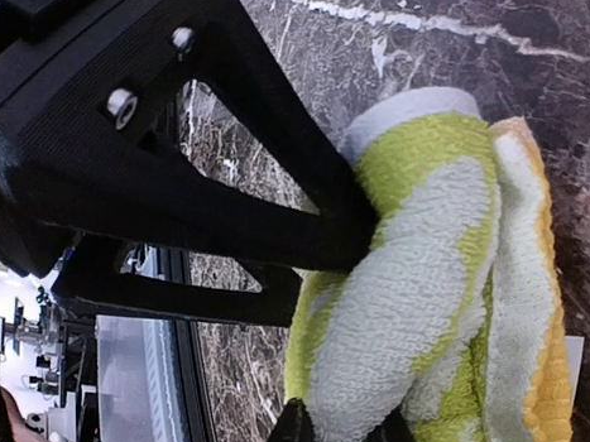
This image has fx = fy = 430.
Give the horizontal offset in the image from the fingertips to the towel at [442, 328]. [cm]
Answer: 1.8 to the right
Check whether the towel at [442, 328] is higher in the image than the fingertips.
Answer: yes
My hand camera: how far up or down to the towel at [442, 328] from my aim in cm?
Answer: 3.3 up
